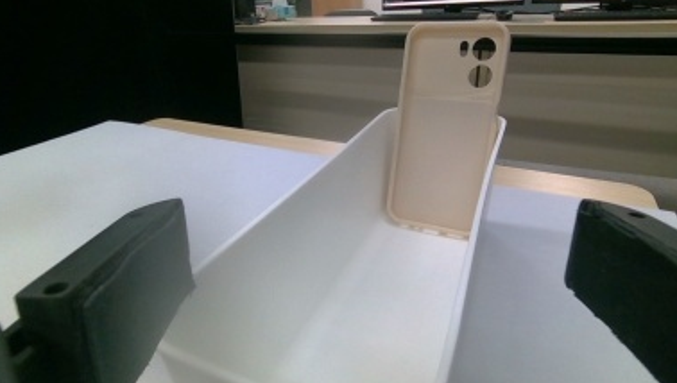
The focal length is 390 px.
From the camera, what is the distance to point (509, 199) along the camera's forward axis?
14.99 inches

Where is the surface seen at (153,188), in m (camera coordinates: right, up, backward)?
(-0.208, 0.003, -0.436)

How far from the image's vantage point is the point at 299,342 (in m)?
0.23

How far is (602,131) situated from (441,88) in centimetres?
127.6

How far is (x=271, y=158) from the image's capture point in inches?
19.54

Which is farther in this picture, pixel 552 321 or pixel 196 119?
pixel 196 119

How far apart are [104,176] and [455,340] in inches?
19.00

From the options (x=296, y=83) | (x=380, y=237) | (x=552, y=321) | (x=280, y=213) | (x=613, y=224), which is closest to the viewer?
(x=613, y=224)

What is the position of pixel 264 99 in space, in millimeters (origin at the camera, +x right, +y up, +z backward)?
(-354, 440, -1849)

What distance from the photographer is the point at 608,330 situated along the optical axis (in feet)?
0.79

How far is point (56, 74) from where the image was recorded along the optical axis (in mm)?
1330

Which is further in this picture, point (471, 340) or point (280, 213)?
point (471, 340)

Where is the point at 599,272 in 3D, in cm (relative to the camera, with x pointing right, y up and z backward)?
(5.6, -1.7, -8.2)

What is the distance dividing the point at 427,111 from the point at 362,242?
121 millimetres

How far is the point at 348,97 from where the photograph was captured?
1643 mm

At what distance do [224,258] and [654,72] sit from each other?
4.851 feet

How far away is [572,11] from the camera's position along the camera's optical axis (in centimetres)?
138.0

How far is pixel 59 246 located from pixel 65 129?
4.300ft

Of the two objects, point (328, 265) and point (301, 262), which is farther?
point (328, 265)

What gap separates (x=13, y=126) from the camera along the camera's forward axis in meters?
1.25

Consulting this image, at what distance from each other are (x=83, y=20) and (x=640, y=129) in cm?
194.4

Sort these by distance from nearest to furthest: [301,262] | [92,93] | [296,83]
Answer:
[301,262], [92,93], [296,83]

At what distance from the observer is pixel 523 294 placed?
27.0 centimetres
